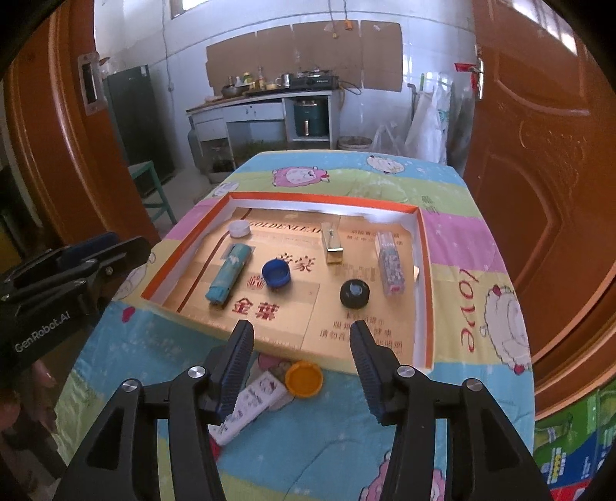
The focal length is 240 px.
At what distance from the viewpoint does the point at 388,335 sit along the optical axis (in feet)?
0.674

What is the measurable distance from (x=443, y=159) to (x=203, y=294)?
1452mm

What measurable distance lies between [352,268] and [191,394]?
0.223 metres

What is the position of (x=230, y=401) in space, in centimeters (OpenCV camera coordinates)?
(-2.7, 5.0, 7.3)

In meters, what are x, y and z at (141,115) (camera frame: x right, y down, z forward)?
(-1.726, -1.572, 1.703)

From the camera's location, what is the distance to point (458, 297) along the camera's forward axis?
226 mm

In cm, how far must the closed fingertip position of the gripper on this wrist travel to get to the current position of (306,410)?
8.9

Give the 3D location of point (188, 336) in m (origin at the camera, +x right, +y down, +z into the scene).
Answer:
(-0.121, 0.076, 0.221)

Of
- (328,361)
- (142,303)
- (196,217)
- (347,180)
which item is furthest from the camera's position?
(347,180)

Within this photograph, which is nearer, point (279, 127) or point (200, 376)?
point (200, 376)

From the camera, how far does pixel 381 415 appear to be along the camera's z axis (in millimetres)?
64

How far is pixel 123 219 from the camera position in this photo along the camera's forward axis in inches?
10.92

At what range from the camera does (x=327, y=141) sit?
1.577 metres

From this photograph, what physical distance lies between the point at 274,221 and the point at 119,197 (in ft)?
0.803

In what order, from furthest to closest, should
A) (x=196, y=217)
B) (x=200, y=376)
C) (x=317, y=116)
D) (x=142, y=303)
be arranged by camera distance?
(x=317, y=116)
(x=196, y=217)
(x=142, y=303)
(x=200, y=376)

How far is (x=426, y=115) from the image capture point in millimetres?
1030

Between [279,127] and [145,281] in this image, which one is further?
[279,127]

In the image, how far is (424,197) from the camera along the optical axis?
0.379 meters

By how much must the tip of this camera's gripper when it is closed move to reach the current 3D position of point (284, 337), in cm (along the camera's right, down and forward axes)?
(-1.9, 3.2, 8.6)

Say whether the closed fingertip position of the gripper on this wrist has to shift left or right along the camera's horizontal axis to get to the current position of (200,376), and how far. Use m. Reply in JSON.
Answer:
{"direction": "left", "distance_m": 0.037}

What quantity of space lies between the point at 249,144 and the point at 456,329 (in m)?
2.132

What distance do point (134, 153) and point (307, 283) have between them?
2631mm

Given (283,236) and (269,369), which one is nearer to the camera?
(269,369)

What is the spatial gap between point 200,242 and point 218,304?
115 mm

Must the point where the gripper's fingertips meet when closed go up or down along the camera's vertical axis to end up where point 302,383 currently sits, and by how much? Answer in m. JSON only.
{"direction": "down", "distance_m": 0.061}

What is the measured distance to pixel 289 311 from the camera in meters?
0.235

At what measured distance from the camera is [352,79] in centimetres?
148.6
